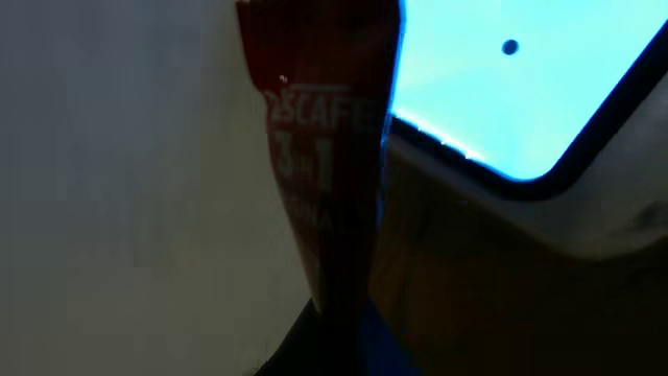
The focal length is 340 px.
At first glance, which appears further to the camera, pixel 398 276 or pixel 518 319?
pixel 398 276

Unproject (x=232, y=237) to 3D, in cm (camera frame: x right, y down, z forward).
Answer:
(-7.0, 3.3, 22.7)

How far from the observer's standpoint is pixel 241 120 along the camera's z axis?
0.175 metres

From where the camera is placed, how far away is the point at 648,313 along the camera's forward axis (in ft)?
0.437

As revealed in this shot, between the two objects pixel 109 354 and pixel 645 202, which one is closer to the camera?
pixel 645 202

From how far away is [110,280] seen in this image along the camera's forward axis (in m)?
0.203

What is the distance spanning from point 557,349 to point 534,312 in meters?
0.018

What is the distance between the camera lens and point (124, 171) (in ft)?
0.531

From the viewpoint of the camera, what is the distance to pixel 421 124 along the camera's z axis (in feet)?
0.382

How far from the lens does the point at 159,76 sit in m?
0.143

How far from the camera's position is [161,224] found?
191mm

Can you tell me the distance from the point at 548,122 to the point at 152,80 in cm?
14.8

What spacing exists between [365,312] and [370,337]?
1.1cm

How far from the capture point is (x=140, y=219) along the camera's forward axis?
18.2 cm

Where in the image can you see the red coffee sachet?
(317, 157)

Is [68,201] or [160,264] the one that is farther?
[160,264]

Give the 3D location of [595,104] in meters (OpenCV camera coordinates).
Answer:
(0.067, -0.022, 0.087)
